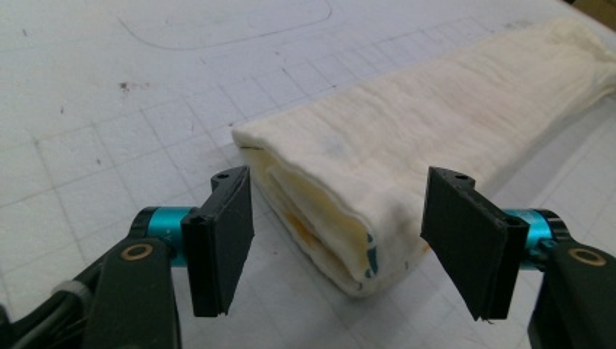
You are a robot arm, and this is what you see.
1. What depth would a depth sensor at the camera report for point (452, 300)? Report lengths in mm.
124 millimeters
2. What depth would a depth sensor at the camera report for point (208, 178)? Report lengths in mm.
129 millimeters
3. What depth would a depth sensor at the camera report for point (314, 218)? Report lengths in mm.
101 millimeters
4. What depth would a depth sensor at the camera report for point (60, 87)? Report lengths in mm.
137 millimeters
